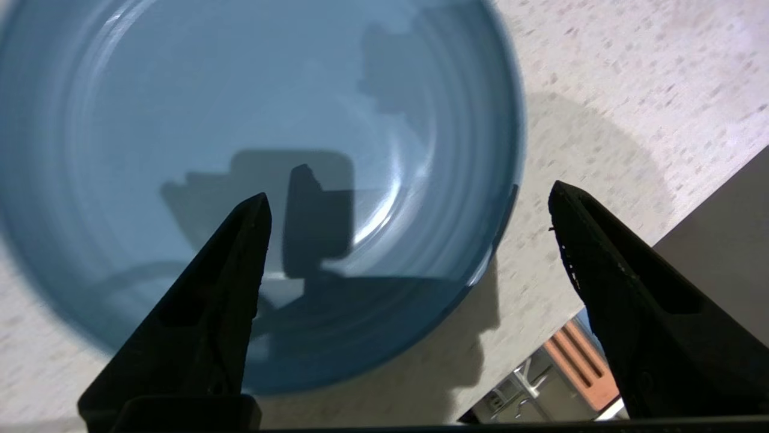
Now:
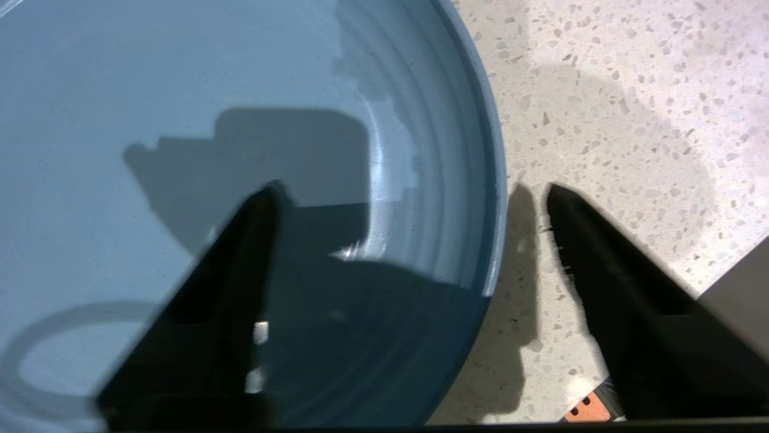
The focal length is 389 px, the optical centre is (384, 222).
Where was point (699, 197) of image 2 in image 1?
[680, 140]
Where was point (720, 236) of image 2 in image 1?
[698, 171]
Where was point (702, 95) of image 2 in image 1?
[678, 59]
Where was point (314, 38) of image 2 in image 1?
[375, 17]
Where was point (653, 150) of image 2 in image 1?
[641, 103]
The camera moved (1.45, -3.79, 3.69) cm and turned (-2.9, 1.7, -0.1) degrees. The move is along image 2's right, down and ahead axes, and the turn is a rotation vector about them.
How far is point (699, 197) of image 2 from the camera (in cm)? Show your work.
Match in image 1: (680, 140)
Lens distortion: small
With the camera's turn undone = (680, 140) rotated by (2.9, -1.7, 0.1) degrees = (666, 122)
Parallax in y = 122 - 197 = -75 px
Pixels from centre = 122 - 222 = -100 px
Depth = (focal length * move down - pixels from centre * move ahead) / parallax = (389 * (-3.79) - (-100) * 3.69) / (-75) = (-1474.31 - (-369)) / (-75) = -1105.31 / (-75) = 14.7 cm
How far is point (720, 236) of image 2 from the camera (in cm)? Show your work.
Match in image 1: (698, 171)
Lens distortion: small
With the camera's turn undone = (698, 171) rotated by (2.9, -1.7, 0.1) degrees = (682, 153)
Parallax in y = 153 - 236 = -83 px
Pixels from centre = 153 - 222 = -69 px
Depth = (focal length * move down - pixels from centre * move ahead) / parallax = (389 * (-3.79) - (-69) * 3.69) / (-83) = (-1474.31 - (-254.61)) / (-83) = -1219.7 / (-83) = 14.7 cm
